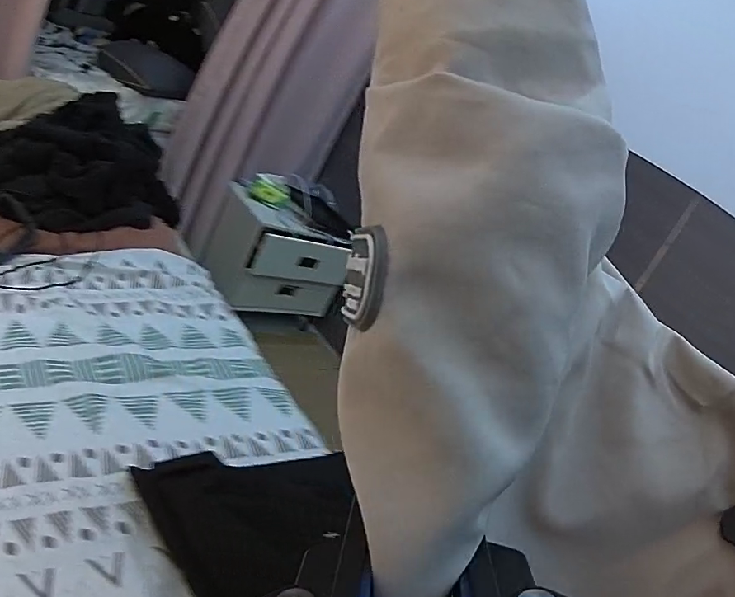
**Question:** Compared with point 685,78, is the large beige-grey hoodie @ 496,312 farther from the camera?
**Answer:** no

